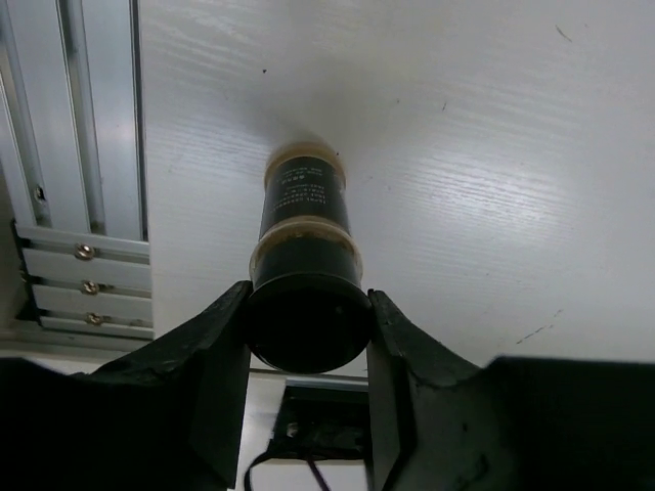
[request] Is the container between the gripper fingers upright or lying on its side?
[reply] The container appears to be upright.
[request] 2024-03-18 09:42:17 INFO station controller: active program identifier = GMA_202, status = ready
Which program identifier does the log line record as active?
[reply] The active program identifier is GMA_202.
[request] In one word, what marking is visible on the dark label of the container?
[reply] Text
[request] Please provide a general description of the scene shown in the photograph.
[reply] Two dark gripper fingers extend from the lower part of the view and meet a cylindrical container with a black top and a dark label. Beneath it is a pale surface with a few small dark marks. Metal profiles fastened with screws run along the left side.
[request] I'd like the distance from the camera to the small spice jar at pixel column 304, row 211.
[reply] 147 mm
